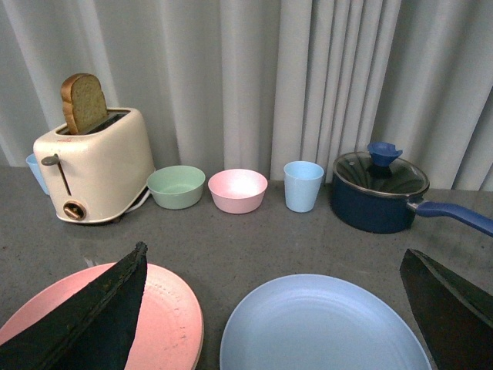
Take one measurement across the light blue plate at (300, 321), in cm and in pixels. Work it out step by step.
Actual size ≈ 21.0 cm
Edge pixels: (227, 322), (404, 322)
Size in the image = 404 − 227 = 177 px
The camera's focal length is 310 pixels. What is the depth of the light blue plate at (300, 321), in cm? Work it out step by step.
Distance from the camera = focal length × actual size ÷ size in the image = 310 × 21.0 ÷ 177 = 36.8 cm
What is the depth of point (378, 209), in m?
0.515
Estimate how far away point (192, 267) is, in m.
0.470
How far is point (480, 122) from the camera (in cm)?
60.4
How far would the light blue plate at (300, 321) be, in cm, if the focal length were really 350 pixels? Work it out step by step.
Distance from the camera = focal length × actual size ÷ size in the image = 350 × 21.0 ÷ 177 = 41.5 cm
